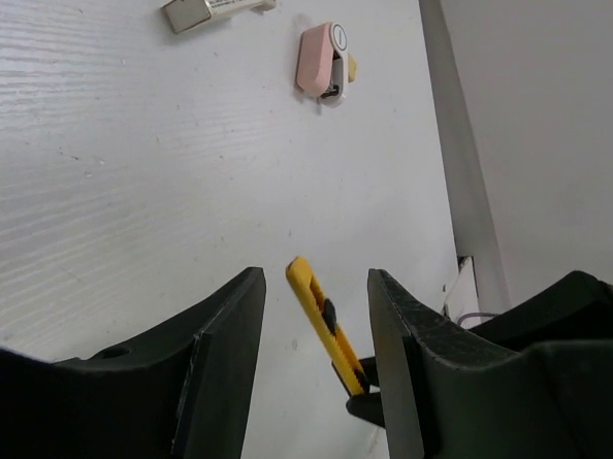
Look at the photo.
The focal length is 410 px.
Operator: Q: lateral offset of the knife near column 323, row 324 from the end effector's fingertips.
Robot: 0.003 metres to the right.
Operator: Is it a move to the right to line the TCP up with the beige eraser near column 218, row 2? Write 1 for yes and 0 for no.
Robot: 0
